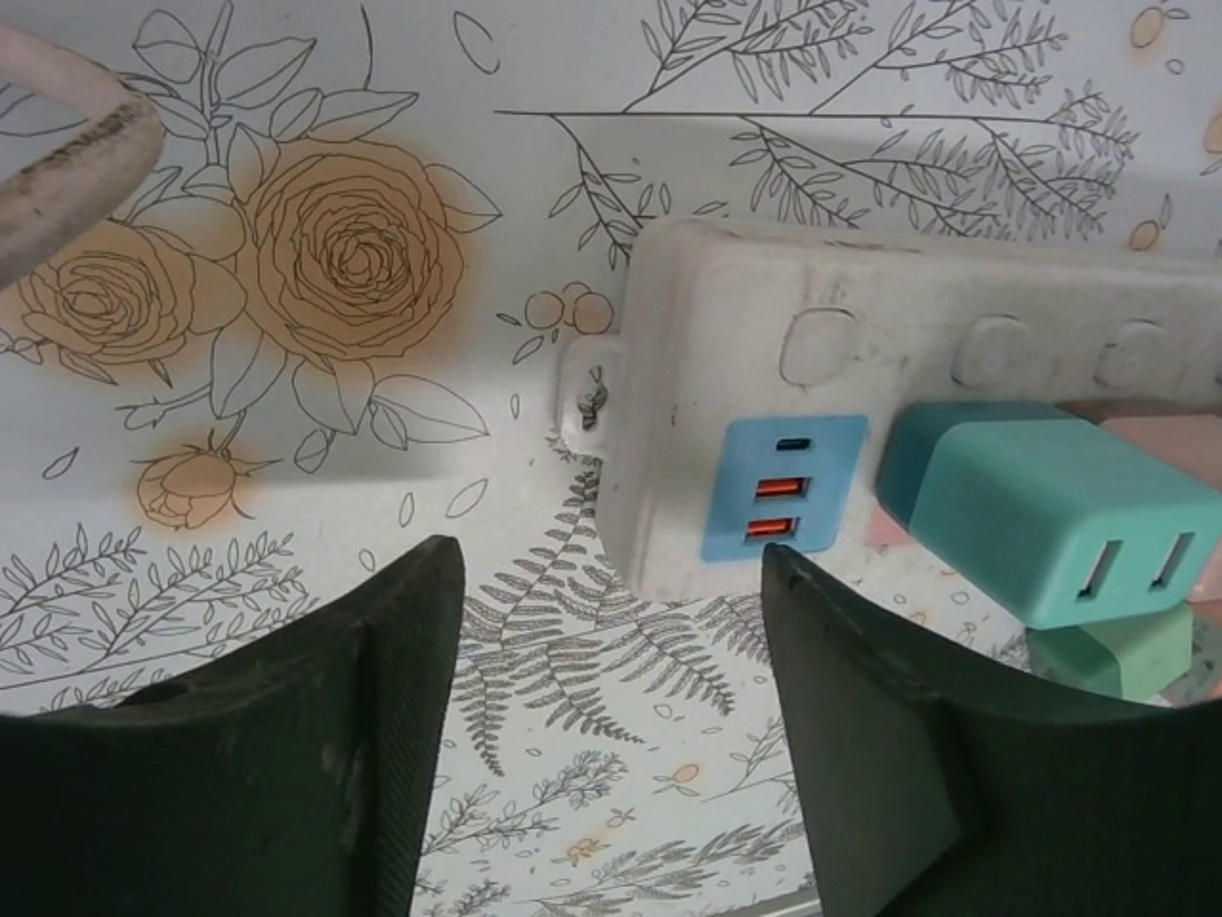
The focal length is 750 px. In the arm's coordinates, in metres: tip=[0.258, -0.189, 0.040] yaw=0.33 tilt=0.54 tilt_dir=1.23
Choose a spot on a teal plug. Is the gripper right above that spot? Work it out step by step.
Teal plug: at (1051, 528)
Spot straight below the gripper: (565, 484)
Offset right in the image ≈ 0.061 m
Offset up in the image ≈ 0.018 m (measured in the arm's xy plane; from this camera angle, the point appears below the landing spot)
Image right, in the arm's axes = (cos(yaw), sin(yaw)) = (cos(0.33), sin(0.33)) = (0.946, 0.324)
Image up, in the arm's axes = (-sin(yaw), cos(yaw)) = (-0.324, 0.946)
Move = offset right * image right + offset up * image up = 0.061 * (0.946, 0.324) + 0.018 * (-0.324, 0.946) = (0.052, 0.037) m
Goal = tip + move = (0.258, -0.189) + (0.052, 0.037) = (0.310, -0.152) m
Distance to move = sqrt(0.052^2 + 0.037^2) = 0.064 m
Lined up (within 0.02 m)? 0.064 >= 0.02, so no
